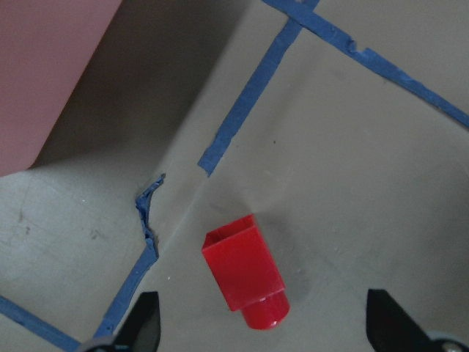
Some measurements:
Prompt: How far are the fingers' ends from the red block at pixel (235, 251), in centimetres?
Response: About 2.6 cm

